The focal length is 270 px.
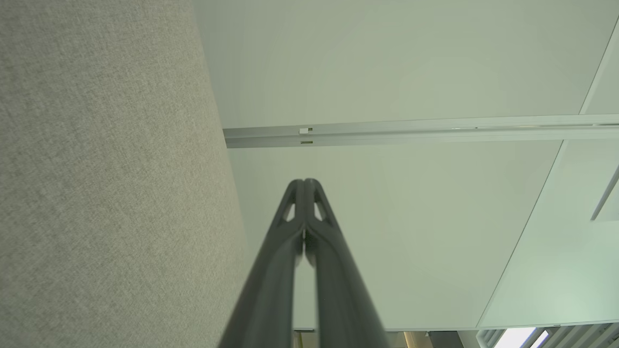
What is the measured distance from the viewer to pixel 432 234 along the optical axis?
2.963ft

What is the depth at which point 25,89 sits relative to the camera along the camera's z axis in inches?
4.66

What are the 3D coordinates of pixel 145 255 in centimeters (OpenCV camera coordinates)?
(-13.6, 6.7, 20.8)

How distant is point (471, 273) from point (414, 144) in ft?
2.002

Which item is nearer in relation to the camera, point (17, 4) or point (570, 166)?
point (17, 4)

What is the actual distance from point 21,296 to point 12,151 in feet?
0.239

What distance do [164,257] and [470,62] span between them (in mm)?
728

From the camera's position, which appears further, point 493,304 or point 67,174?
point 493,304

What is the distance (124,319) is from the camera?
0.182 meters

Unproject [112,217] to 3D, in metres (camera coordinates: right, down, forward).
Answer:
(-0.139, 0.031, 0.175)

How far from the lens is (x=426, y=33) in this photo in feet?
1.934

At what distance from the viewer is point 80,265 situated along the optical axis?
0.489 feet

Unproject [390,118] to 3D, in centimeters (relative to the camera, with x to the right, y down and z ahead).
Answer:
(21.7, -14.9, 69.7)

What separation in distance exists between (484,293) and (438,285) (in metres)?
0.190

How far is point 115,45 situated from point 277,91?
51.1cm

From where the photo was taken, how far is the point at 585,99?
654 millimetres

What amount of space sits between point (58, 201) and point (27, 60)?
0.251ft

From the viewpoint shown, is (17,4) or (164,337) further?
(164,337)

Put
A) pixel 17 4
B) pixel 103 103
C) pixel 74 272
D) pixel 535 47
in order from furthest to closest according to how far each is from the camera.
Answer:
1. pixel 535 47
2. pixel 103 103
3. pixel 74 272
4. pixel 17 4

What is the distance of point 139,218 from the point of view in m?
0.202

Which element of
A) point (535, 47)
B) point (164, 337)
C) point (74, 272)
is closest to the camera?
point (74, 272)

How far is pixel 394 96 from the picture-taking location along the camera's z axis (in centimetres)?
66.7

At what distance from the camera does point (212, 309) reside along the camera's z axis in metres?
0.329
